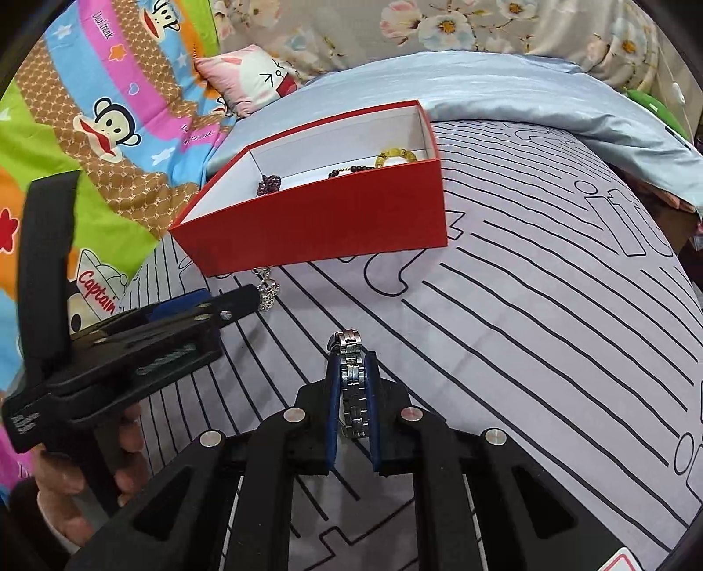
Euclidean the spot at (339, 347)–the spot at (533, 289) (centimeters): 12.0
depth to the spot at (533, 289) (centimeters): 13.9
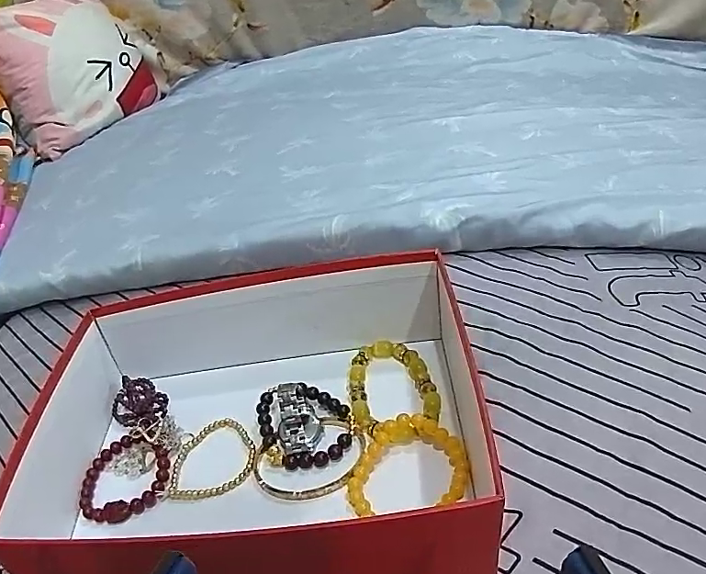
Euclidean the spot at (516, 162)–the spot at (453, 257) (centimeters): 15.1
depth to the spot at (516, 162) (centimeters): 52.9
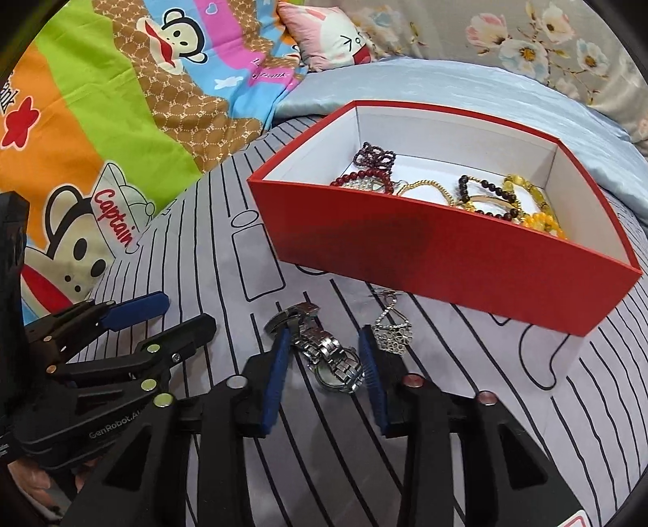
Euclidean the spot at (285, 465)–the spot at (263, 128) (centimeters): 48.1
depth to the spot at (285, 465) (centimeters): 9.4
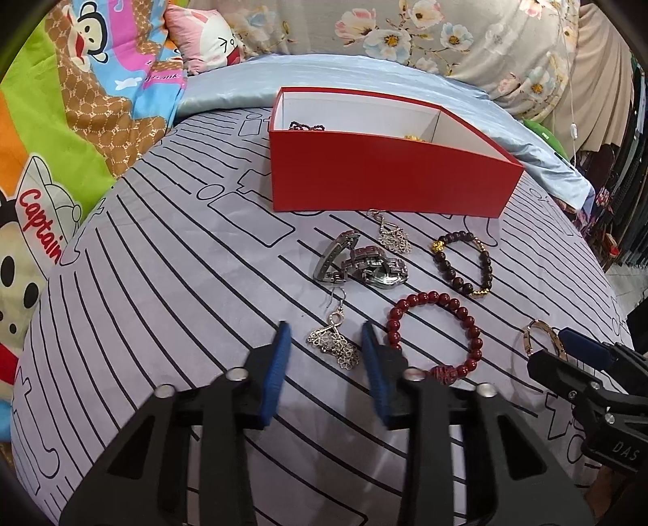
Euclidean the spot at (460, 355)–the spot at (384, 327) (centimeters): 5.1
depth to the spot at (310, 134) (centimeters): 14.1
